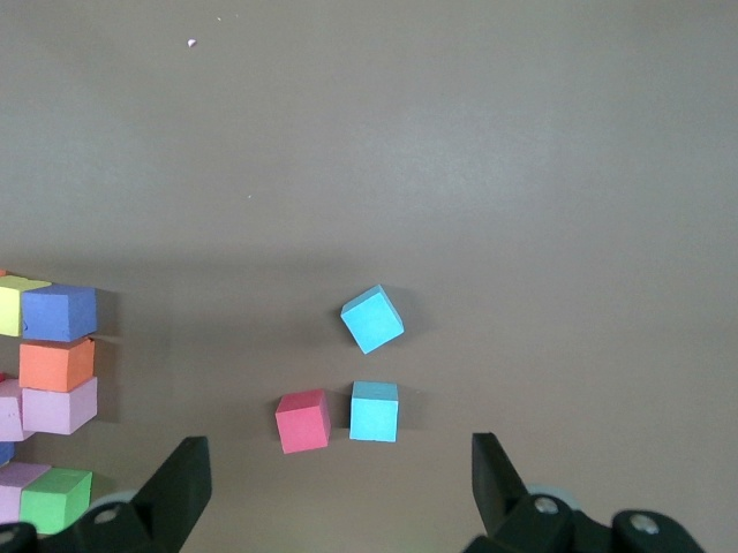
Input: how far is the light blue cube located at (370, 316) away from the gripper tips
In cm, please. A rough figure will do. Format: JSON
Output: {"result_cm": 40}
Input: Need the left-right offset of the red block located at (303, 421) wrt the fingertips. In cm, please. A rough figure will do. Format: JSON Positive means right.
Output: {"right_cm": -7}
